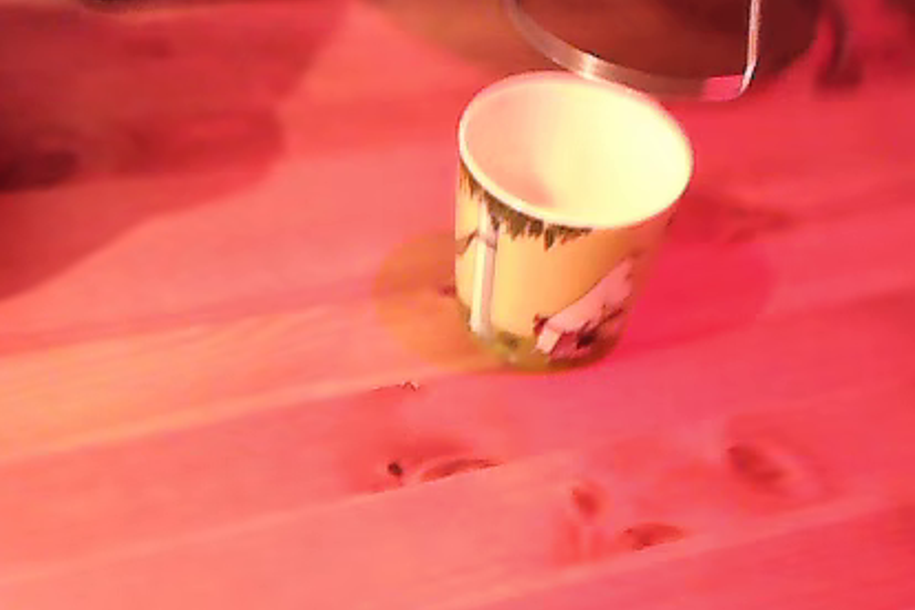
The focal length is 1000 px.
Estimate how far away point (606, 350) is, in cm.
39.7
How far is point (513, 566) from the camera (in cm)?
33.5
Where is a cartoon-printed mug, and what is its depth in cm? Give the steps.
Location: (573, 164)
Endpoints: (569, 362), (577, 77)
Size in pixels = √((577 - 569)² + (362 - 77)²) = 285 px
Physical size ≈ 10.6 cm
Distance from the camera = focal length × physical size / size in pixels = 1000 × 10.6 / 285 = 37.2 cm
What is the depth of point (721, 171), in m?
0.486
